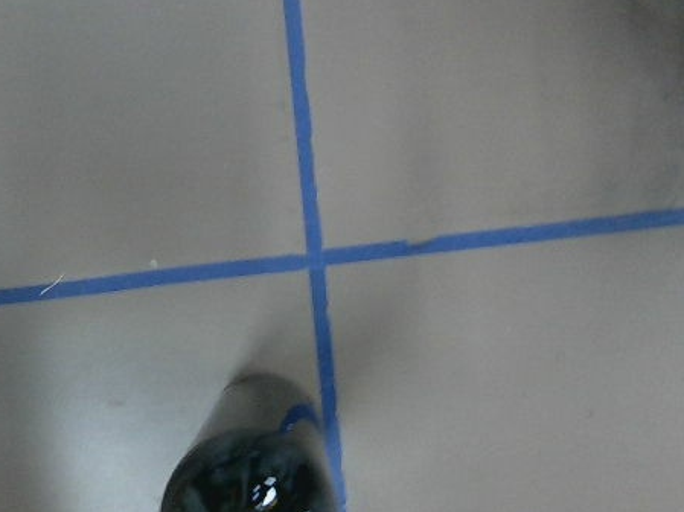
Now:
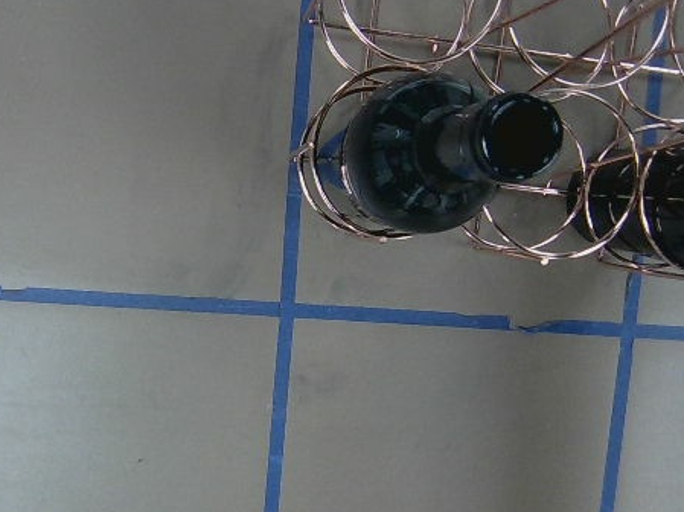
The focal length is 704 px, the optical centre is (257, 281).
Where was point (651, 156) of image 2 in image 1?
out of view
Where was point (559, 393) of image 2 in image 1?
out of view
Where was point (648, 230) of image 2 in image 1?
out of view
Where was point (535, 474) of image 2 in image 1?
out of view
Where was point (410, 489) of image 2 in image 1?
out of view
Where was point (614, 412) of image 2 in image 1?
out of view
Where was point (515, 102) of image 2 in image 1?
out of view
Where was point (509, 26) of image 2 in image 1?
out of view
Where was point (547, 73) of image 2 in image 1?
out of view
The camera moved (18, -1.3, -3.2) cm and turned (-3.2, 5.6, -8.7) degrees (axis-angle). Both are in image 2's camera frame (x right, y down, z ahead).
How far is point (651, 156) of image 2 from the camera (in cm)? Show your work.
Same point in image 1: out of view, so can't triangulate
Depth ≈ 37.4 cm
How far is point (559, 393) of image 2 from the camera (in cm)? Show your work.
Same point in image 1: out of view, so can't triangulate
Depth ≈ 48.8 cm
